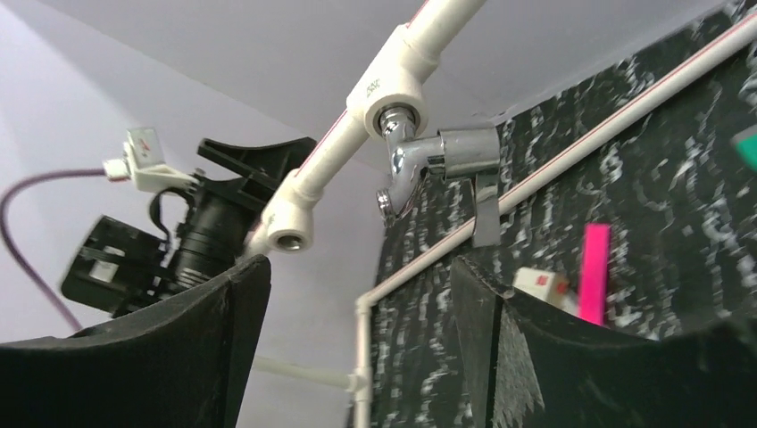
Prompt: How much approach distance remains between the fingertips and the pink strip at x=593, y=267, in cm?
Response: 16.9 centimeters in the pointing direction.

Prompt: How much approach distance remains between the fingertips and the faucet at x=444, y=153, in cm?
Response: 6.4 centimeters in the pointing direction.

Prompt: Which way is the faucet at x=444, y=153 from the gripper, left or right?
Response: The answer is right.

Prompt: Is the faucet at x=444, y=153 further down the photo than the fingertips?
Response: No.

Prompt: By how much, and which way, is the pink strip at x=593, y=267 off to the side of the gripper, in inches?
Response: Looks like 10.7 inches right.

